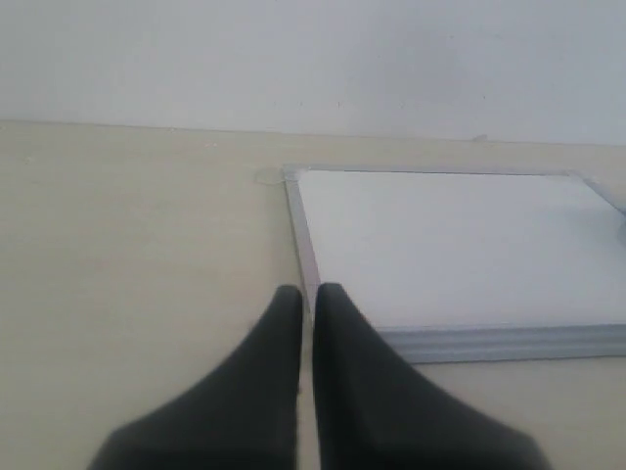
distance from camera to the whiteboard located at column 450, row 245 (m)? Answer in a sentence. The range from the camera to the whiteboard located at column 450, row 245 is 0.477 meters.
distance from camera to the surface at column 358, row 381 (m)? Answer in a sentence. The range from the camera to the surface at column 358, row 381 is 0.073 meters.
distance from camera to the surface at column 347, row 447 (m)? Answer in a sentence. The range from the camera to the surface at column 347, row 447 is 0.061 meters.
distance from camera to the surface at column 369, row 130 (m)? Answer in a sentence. The range from the camera to the surface at column 369, row 130 is 0.700 meters.
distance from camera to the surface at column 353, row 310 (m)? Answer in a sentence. The range from the camera to the surface at column 353, row 310 is 0.098 meters.
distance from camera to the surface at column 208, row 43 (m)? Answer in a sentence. The range from the camera to the surface at column 208, row 43 is 0.606 meters.
